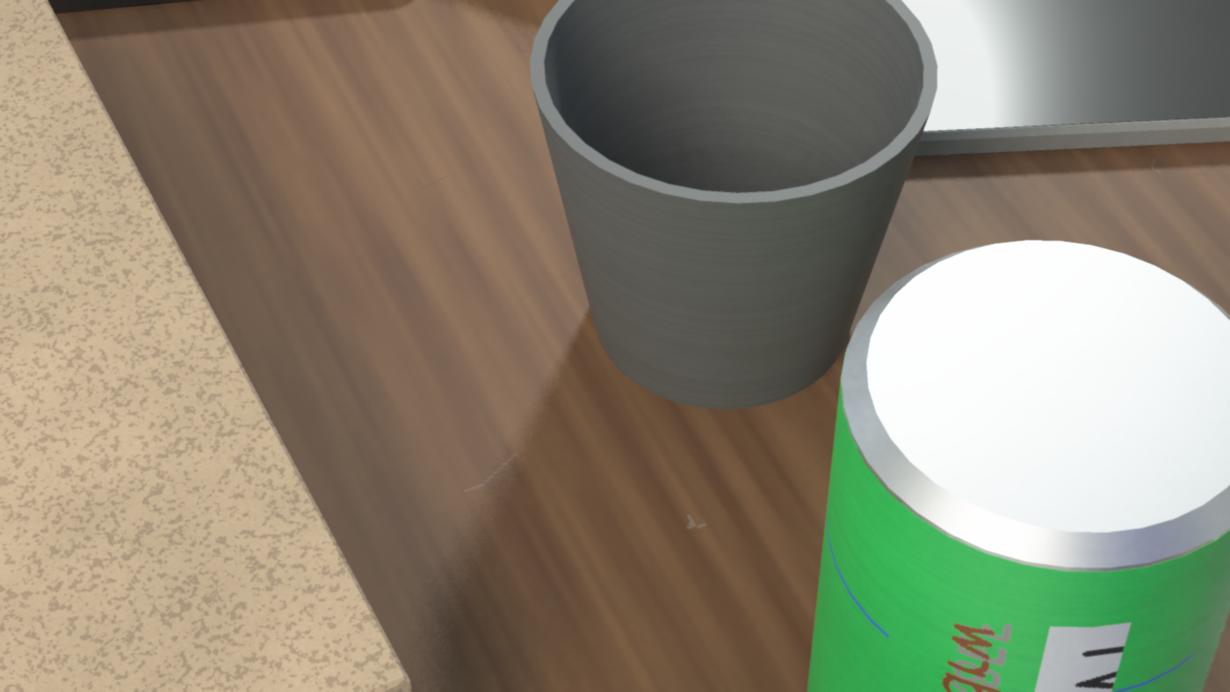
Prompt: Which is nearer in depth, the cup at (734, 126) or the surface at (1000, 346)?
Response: surface at (1000, 346)

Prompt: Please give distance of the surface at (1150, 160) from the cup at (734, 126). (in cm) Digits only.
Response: 11.5

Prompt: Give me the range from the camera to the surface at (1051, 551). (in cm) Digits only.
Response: 35.5

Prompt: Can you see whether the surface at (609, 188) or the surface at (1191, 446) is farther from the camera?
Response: surface at (609, 188)

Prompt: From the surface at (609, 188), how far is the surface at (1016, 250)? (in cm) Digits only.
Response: 10.0

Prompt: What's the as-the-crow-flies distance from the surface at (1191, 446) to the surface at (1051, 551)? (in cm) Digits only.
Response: 3.2

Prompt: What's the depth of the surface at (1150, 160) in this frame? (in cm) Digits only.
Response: 57.7

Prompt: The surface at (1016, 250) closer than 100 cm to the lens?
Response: Yes.

